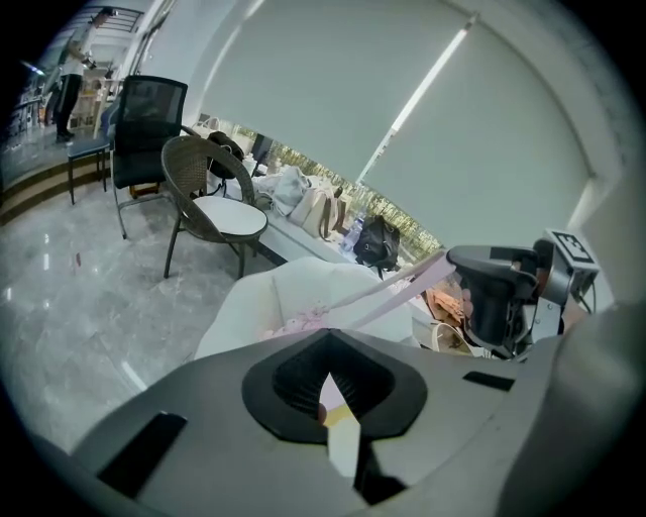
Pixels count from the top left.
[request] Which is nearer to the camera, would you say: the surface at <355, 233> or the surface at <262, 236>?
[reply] The surface at <355, 233> is in front.
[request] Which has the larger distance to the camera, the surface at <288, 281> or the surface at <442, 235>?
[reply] The surface at <442, 235> sits farther back.
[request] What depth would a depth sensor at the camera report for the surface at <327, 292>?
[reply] Close to 60.2 cm.
